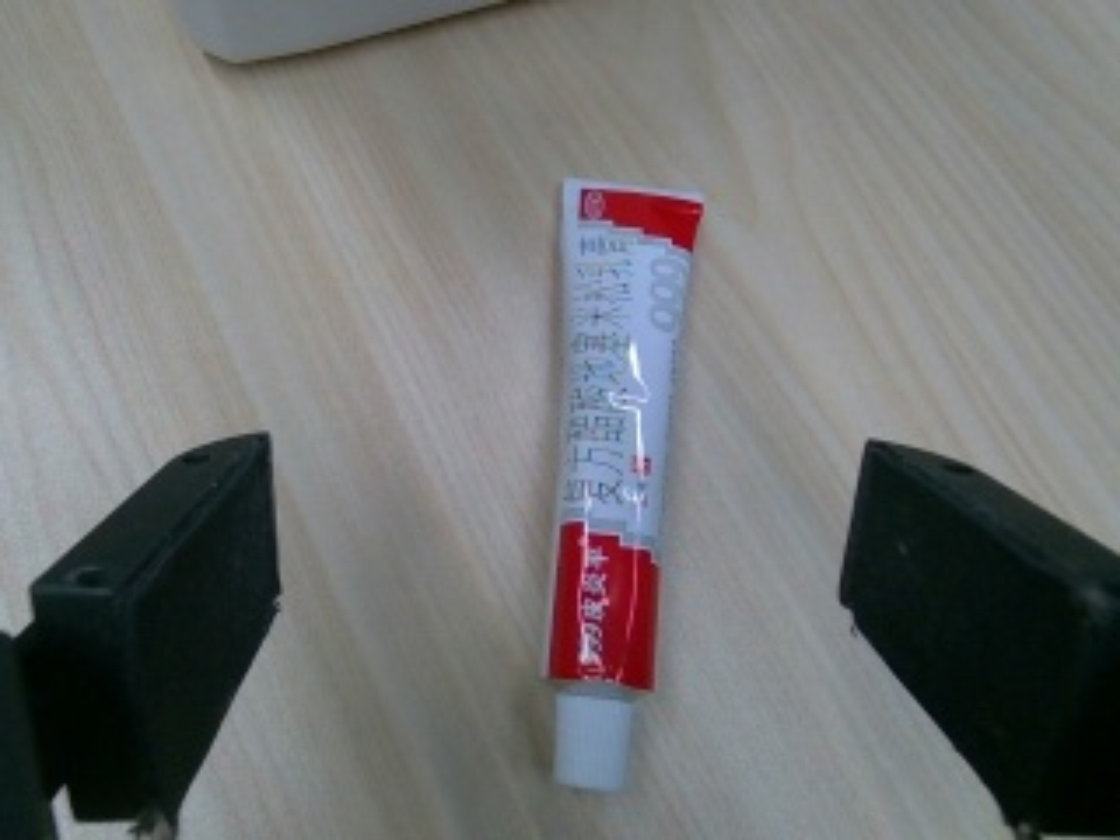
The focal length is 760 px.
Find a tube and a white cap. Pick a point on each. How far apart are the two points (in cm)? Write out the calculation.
Tube: at (628, 239), depth ≈ 17.3 cm
White cap: at (593, 750), depth ≈ 13.8 cm
Gap in the image plane ≈ 10.2 cm
Depth gap = 17.3 − 13.8 = 3.5 cm
Distance = √(gap in the image plane² + depth gap²) = √(10.2² + 3.5²) = 10.8 cm
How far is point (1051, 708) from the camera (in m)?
0.067
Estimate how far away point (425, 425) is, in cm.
16.7
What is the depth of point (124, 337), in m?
0.162
